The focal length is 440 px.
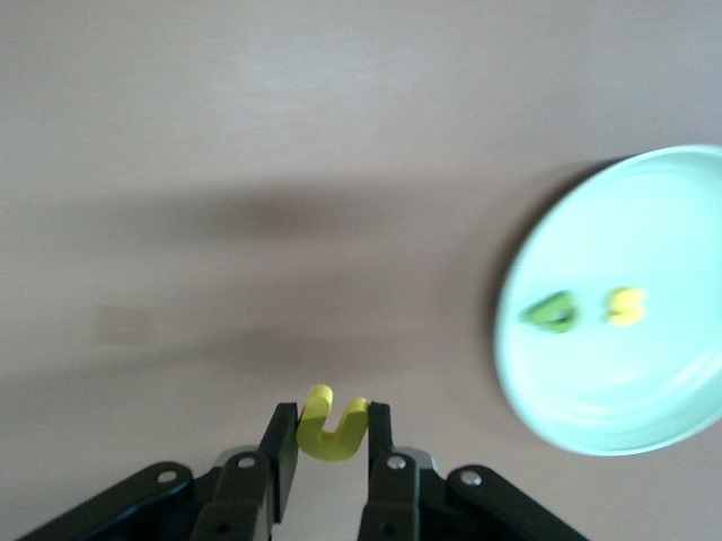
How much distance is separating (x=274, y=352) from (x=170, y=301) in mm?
67

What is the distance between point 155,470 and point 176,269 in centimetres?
15.3

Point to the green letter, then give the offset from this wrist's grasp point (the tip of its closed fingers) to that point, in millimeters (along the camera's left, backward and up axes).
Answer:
(552, 311), offset (-128, -107, 35)

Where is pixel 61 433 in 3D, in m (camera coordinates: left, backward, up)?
(0.183, -0.262, -0.098)

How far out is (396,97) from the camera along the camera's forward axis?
0.772 ft

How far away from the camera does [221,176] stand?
0.23 m

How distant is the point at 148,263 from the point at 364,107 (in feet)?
0.48

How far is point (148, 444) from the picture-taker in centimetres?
27.1

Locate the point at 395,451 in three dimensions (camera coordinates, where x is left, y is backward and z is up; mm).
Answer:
(-9, -123, -51)

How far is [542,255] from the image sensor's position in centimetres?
26.3

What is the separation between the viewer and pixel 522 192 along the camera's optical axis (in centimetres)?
25.8

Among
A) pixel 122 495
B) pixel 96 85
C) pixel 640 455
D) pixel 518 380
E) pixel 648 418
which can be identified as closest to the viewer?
pixel 122 495

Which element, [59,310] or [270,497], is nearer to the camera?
[270,497]

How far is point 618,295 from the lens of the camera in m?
0.28

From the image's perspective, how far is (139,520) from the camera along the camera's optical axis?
3.78 inches

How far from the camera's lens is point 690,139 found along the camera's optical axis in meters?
0.26

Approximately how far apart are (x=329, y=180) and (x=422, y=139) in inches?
2.23

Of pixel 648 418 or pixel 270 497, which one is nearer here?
pixel 270 497
